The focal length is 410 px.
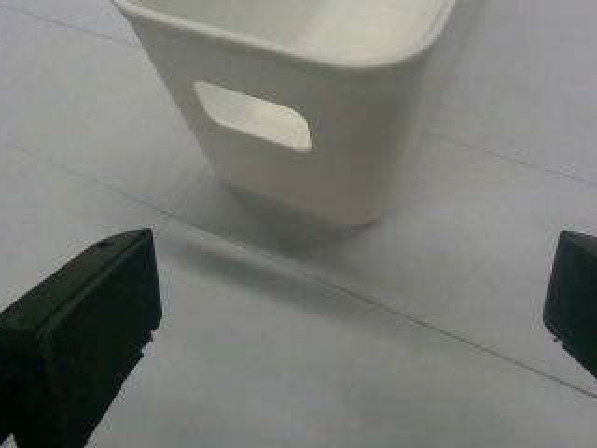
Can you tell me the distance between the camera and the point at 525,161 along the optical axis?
0.192 metres

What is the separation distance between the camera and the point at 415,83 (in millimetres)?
105

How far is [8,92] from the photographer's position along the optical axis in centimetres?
24.6

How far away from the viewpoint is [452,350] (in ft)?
0.508

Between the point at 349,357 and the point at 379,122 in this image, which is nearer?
the point at 379,122

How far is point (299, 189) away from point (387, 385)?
8.2cm

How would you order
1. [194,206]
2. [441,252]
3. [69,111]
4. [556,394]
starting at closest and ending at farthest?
[556,394], [441,252], [194,206], [69,111]

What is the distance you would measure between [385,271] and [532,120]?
0.380 ft

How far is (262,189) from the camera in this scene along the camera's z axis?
181 millimetres

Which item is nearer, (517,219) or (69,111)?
(517,219)

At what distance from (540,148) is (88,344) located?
0.208 metres

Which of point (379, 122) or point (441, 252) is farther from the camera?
point (441, 252)

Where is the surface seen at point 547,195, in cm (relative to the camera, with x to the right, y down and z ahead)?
(11.6, -1.4, 18.3)

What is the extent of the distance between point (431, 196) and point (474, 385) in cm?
8.3

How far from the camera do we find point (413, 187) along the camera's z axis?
191 millimetres

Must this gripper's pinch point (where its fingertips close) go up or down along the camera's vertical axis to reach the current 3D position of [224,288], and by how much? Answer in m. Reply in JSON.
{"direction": "down", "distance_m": 0.021}

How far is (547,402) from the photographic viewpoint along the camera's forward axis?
144mm

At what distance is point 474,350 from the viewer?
0.154 m

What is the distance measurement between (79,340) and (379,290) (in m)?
0.125

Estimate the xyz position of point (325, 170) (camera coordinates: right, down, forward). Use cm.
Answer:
(1.0, -1.8, 14.0)

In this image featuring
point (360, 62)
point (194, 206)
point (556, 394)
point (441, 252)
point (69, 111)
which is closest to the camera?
point (360, 62)

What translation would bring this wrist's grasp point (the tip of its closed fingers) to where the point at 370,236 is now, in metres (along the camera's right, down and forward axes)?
(0.019, -0.001, 0.069)

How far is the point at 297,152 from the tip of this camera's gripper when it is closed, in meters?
0.042

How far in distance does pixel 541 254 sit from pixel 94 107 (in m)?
0.243

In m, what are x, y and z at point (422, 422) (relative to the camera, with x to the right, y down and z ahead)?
(0.045, 0.072, 0.144)

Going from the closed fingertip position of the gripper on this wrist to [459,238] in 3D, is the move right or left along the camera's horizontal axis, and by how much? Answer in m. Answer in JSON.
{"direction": "right", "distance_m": 0.059}

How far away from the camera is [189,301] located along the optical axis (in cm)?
17.3
